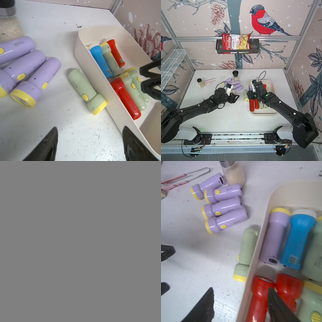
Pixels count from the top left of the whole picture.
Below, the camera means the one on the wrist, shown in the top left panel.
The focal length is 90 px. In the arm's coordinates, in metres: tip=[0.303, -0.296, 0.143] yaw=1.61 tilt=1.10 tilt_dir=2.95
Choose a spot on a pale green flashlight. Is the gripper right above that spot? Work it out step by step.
Pale green flashlight: pixel (86, 90)
Where the gripper would land: (65, 136)
Offset right in the image ≈ 0.034 m
Offset up in the image ≈ 0.091 m
Image right, in the arm's axes = (cos(yaw), sin(yaw)) = (cos(1.61), sin(1.61)) = (-0.039, 0.999)
Image up, in the arm's axes = (-sin(yaw), cos(yaw)) = (-0.999, -0.039)
Move = offset right × image right + offset up × image up = 0.034 × (-0.039, 0.999) + 0.091 × (-0.999, -0.039) = (-0.092, 0.030) m
Target = tip + move = (0.303, -0.296) + (-0.092, 0.030) = (0.211, -0.266) m
Length of the move = √((-0.092)² + 0.030²) = 0.097 m
Lined up (within 0.02 m)? 0.097 ≥ 0.02, so no
